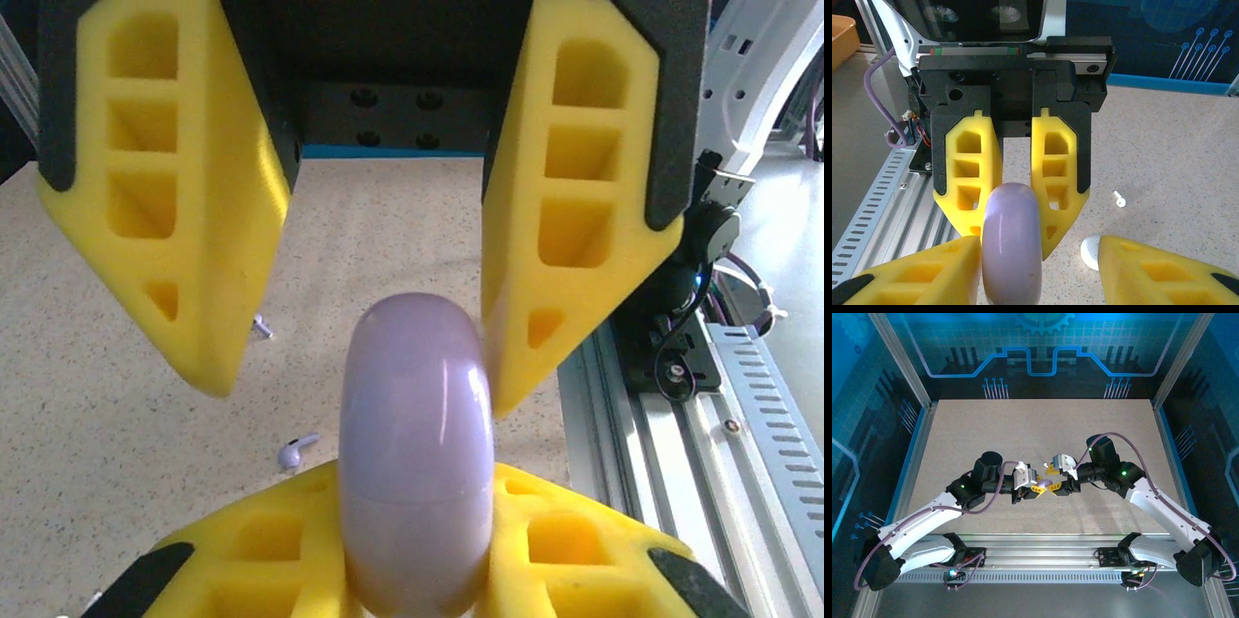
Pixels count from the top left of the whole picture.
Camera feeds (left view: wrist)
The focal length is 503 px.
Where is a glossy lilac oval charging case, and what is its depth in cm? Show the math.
Position in the image: (416, 464)
Endpoints: (339, 455), (493, 455)
Size in the image = 493 - 339 = 154 px
Physical size ≈ 1.8 cm
Depth = focal length · physical size / size in the image = 503 · 1.8 / 154 = 5.9 cm
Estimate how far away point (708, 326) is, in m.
0.422
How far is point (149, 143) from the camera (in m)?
0.079
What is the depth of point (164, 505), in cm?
34.4
